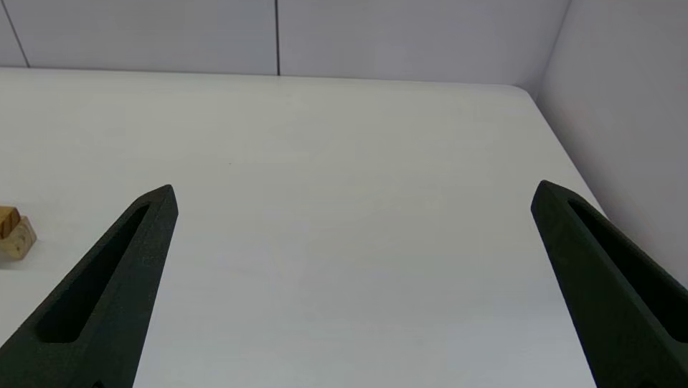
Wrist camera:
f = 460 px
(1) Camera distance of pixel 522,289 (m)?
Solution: 0.393
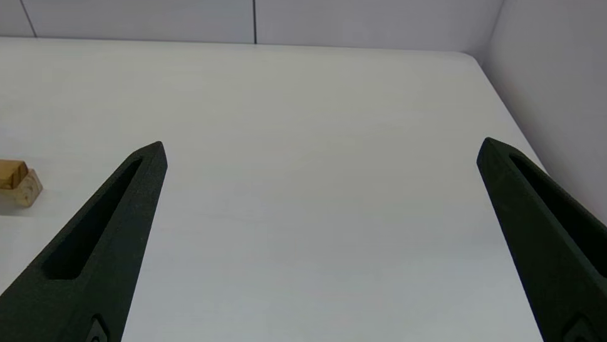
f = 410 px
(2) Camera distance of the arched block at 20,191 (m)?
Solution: 0.372
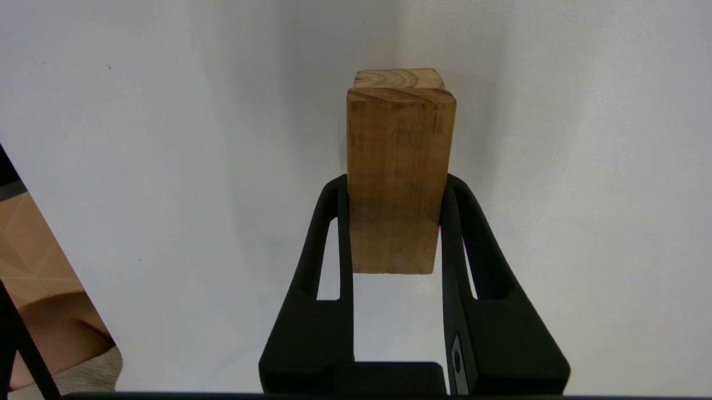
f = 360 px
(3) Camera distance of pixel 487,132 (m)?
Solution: 0.198
